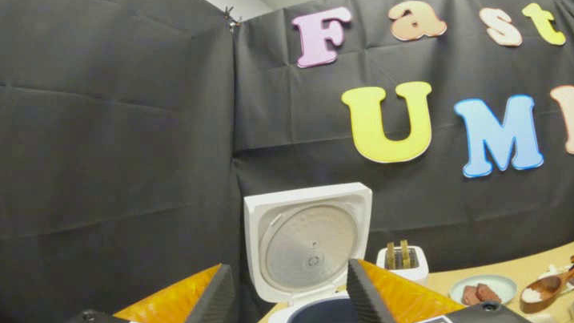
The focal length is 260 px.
1. Can you see a rice cooker?
yep
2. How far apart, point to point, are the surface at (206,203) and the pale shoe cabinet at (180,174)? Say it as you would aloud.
not in the image
